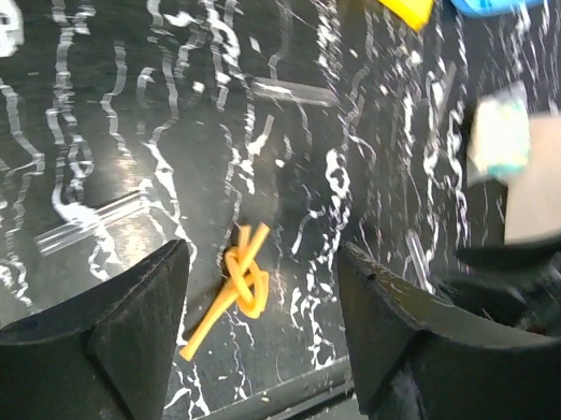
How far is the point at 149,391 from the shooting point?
10.5cm

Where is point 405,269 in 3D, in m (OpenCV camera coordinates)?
(0.132, 0.062, 0.448)

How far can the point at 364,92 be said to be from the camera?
38.9 centimetres

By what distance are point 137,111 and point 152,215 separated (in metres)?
0.073

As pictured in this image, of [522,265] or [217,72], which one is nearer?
[217,72]

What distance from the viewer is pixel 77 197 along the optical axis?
0.267 metres

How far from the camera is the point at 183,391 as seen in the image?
0.325 metres

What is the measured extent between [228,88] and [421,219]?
0.842 feet

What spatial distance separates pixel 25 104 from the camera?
244 mm

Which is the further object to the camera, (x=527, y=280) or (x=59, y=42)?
(x=527, y=280)

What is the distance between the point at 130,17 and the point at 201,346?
0.804 ft

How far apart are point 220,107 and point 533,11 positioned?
455 mm

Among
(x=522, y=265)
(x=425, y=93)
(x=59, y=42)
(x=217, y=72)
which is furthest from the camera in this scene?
(x=425, y=93)

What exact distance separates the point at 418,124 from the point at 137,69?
286 mm

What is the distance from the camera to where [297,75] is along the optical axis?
13.65 inches

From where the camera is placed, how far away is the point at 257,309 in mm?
321

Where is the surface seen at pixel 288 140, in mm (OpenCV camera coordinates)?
(7, -58, 349)

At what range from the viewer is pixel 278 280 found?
36.1 centimetres

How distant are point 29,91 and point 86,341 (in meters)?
0.233

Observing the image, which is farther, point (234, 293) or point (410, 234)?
point (410, 234)

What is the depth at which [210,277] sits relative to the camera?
1.068 feet

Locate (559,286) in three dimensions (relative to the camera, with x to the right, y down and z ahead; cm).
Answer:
(17.8, 4.9, 27.4)

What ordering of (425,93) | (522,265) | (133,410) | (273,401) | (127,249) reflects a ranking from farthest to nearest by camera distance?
(425,93) → (273,401) → (522,265) → (127,249) → (133,410)
